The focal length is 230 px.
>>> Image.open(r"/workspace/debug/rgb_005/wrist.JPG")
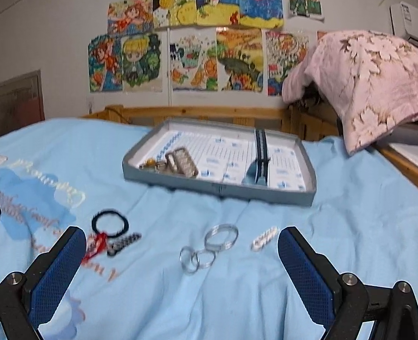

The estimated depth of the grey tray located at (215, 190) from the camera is 38.1 cm.
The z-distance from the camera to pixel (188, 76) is 123.6 cm.
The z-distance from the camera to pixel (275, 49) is 113.5 cm.
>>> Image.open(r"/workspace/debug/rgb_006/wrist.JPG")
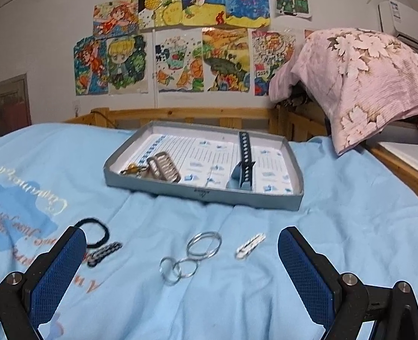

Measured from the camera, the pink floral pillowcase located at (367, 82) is 44.4 cm away.
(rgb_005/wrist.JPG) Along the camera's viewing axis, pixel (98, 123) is 54.8 cm out.
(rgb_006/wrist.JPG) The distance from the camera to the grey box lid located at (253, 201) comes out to 35.7 cm.
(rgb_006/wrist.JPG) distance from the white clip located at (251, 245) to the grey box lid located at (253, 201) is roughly 9.4 cm
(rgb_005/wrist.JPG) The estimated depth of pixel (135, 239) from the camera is 28.4 cm.
